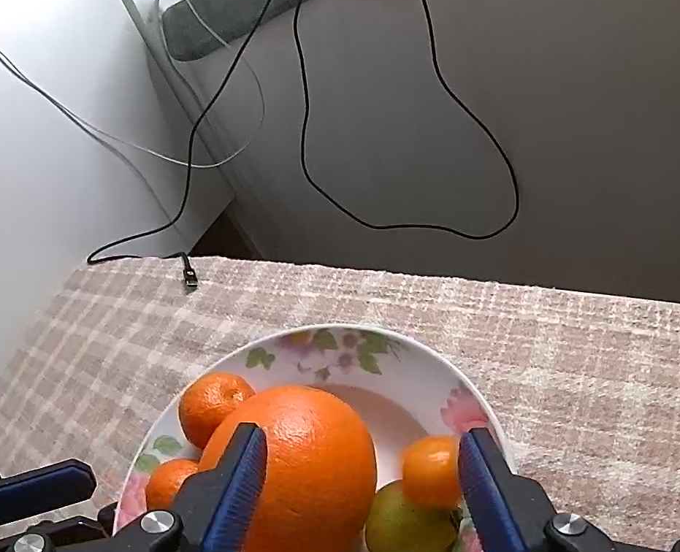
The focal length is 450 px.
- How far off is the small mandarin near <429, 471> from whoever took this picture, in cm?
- 12.5 centimeters.
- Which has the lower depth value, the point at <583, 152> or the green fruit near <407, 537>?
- The green fruit near <407, 537>.
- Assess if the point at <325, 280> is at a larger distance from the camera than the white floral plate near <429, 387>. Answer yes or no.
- Yes.
